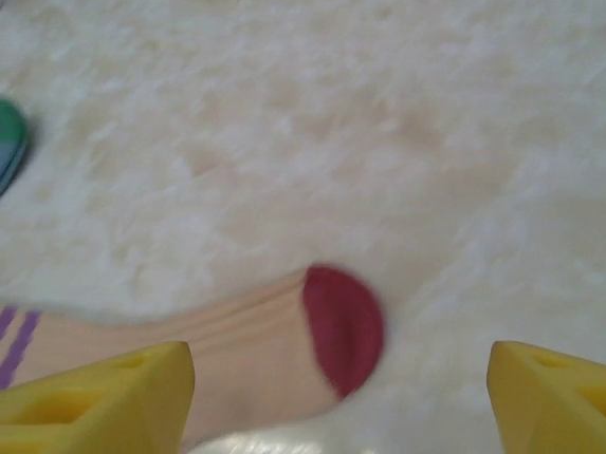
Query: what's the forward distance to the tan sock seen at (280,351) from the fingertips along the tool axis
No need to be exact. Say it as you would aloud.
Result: Four inches
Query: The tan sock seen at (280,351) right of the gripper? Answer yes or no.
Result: No
